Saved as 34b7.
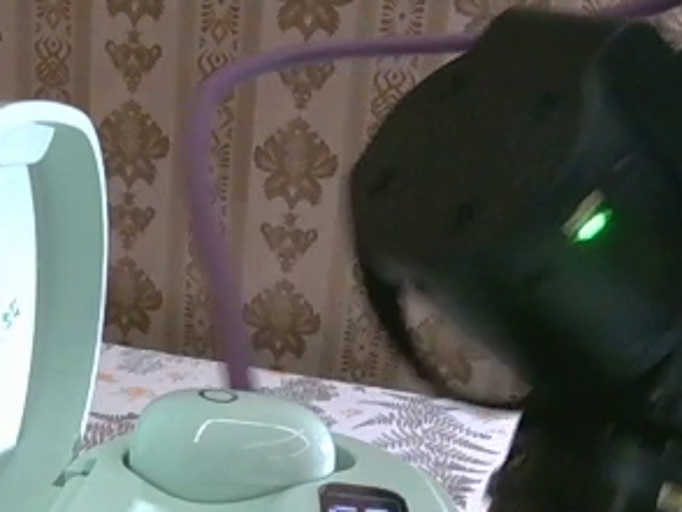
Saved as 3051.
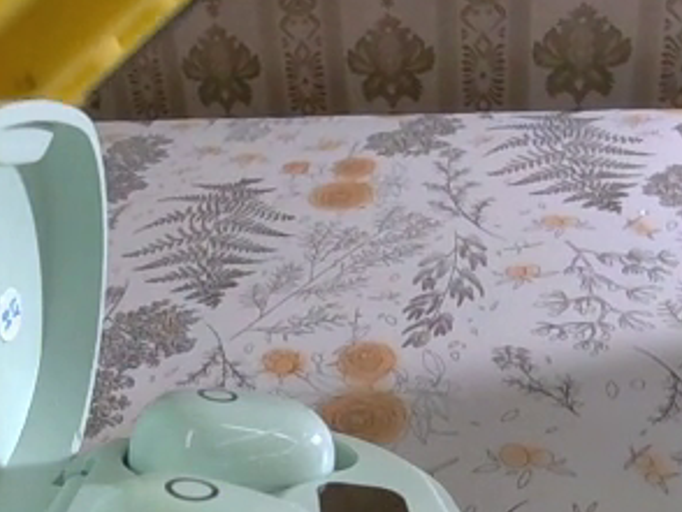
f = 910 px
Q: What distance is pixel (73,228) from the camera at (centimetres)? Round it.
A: 10
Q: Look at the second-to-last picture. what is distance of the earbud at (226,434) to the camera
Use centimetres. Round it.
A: 9
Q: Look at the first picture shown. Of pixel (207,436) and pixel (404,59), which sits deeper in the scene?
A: pixel (404,59)
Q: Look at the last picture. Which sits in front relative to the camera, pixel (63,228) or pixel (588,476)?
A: pixel (63,228)
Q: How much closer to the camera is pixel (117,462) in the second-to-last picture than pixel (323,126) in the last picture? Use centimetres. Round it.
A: 59
